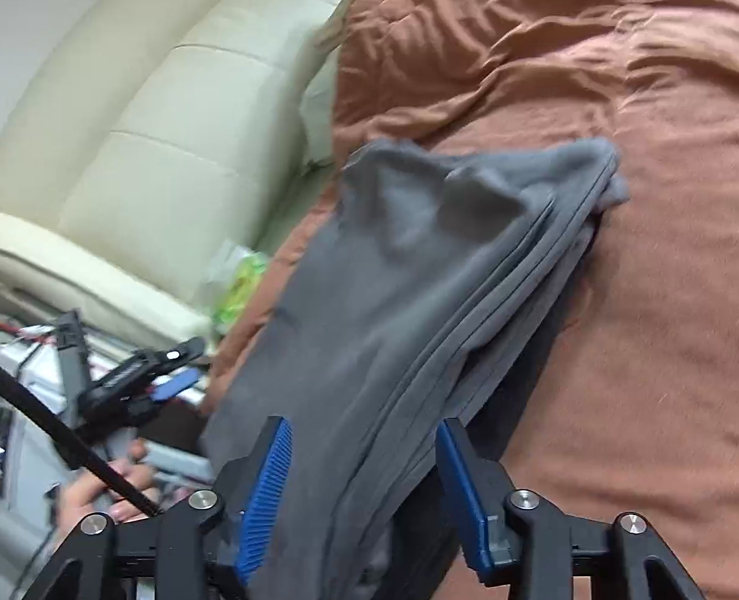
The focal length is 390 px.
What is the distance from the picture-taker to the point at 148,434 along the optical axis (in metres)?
0.322

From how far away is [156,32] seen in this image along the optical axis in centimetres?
55.7

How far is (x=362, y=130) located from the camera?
1.549 feet

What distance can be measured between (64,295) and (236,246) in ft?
1.030

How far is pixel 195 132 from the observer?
1.953 feet

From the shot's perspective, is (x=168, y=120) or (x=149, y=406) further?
(x=168, y=120)

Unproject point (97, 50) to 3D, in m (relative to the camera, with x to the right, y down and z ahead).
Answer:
(-0.509, -0.487, 0.509)

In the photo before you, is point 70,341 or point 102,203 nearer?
point 70,341

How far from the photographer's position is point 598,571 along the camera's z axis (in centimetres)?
6.2

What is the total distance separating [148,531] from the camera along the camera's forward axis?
0.216ft

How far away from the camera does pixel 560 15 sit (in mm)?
343

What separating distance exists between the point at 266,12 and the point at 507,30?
520mm

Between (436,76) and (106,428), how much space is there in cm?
49.2

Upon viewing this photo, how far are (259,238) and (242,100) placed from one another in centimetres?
25.7

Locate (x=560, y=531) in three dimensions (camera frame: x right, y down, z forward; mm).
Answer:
(39, 46, 63)

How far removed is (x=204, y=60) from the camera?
599 millimetres

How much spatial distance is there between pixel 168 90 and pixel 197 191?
0.218 meters

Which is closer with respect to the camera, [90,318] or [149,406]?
[149,406]

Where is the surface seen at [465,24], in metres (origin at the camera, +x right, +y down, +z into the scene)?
(0.120, -0.351, 0.404)

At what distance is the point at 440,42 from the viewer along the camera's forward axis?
0.418 meters

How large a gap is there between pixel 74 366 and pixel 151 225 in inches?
15.18
